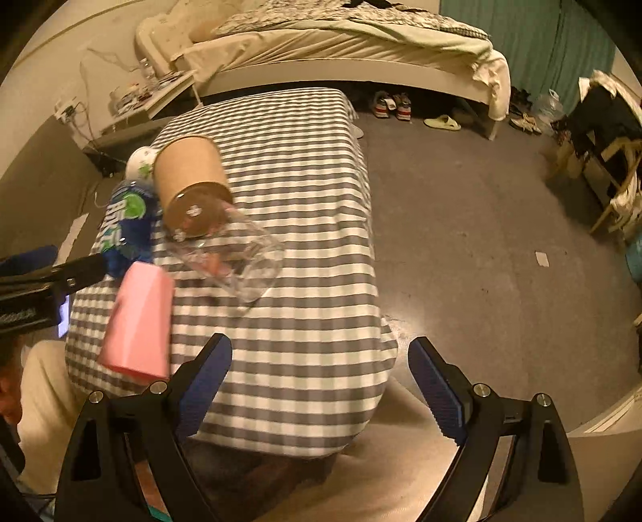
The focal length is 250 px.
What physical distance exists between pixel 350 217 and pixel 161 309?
0.193 meters

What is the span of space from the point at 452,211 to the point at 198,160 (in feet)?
3.101

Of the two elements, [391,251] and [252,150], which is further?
[391,251]

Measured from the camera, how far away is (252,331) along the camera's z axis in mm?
193

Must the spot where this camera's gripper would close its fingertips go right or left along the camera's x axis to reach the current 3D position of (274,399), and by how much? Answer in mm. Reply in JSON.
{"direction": "left", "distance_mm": 36}

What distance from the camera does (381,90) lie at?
116.4cm

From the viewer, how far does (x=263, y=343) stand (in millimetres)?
188

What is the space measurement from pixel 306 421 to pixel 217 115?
0.510m

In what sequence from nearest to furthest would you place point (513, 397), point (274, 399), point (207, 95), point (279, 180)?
1. point (274, 399)
2. point (279, 180)
3. point (513, 397)
4. point (207, 95)

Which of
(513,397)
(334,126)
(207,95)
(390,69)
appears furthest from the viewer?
(207,95)

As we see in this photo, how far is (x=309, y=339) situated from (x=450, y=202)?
0.960 m

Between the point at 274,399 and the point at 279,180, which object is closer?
the point at 274,399

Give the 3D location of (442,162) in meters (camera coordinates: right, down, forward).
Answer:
(0.594, -0.520, 1.020)

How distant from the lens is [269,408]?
0.163 m

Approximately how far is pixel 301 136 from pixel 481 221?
86.9 centimetres

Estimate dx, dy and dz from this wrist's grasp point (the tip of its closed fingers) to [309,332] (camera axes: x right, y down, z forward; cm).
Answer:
(-1.0, 1.3, 6.0)

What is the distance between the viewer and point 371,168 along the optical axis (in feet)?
3.326

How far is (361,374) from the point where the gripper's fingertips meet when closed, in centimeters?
6.6

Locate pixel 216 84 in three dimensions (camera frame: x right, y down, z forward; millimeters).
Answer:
(-604, -1075, 1038)

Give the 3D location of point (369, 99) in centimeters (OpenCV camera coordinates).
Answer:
(30.5, -107.1, 126.8)

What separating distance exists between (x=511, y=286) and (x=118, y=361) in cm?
102.7

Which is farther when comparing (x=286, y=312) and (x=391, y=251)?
(x=391, y=251)

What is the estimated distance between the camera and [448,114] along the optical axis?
123.3 centimetres

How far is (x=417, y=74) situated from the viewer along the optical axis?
91.2 centimetres

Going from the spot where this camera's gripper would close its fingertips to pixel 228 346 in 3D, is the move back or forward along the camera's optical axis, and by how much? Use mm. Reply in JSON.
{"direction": "back", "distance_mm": 25}

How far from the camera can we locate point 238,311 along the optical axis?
202 mm

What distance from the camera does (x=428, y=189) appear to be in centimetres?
93.8
